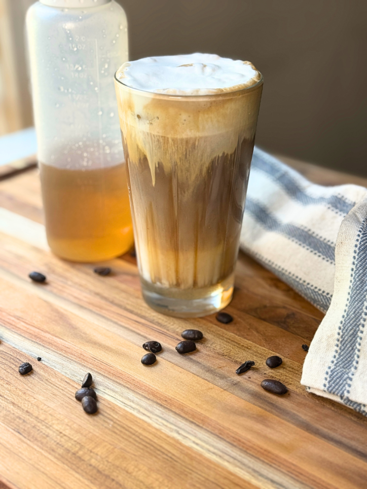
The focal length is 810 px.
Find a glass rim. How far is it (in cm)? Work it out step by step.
Pixel: (191, 96)
Opposite edges: (114, 79), (261, 83)
Size in the image = √((261 − 114)² + (83 − 79)²) = 147 px
Actual size ≈ 8.2 cm
Depth = focal length × actual size ÷ size in the image = 810 × 8.2 ÷ 147 = 45.2 cm
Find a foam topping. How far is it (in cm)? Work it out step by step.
Pixel: (188, 74)
Opposite edges: (116, 74), (260, 74)
Size in the image = 260 − 116 = 144 px
Actual size ≈ 8.5 cm
Depth = focal length × actual size ÷ size in the image = 810 × 8.5 ÷ 144 = 47.8 cm
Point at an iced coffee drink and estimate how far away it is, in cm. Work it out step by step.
Pixel: (188, 173)
Opposite edges: (186, 316), (188, 55)
Size in the image = √((188 − 186)² + (316 − 55)²) = 261 px
Actual size ≈ 15.8 cm
Depth = focal length × actual size ÷ size in the image = 810 × 15.8 ÷ 261 = 49.0 cm
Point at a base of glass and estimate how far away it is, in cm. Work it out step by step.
Pixel: (188, 299)
Opposite edges: (145, 300), (231, 297)
Size in the image = √((231 − 145)² + (300 − 297)²) = 86 px
Actual size ≈ 5.7 cm
Depth = focal length × actual size ÷ size in the image = 810 × 5.7 ÷ 86 = 53.7 cm
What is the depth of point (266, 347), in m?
0.511
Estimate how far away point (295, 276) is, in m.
0.557
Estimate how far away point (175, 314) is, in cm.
53.9
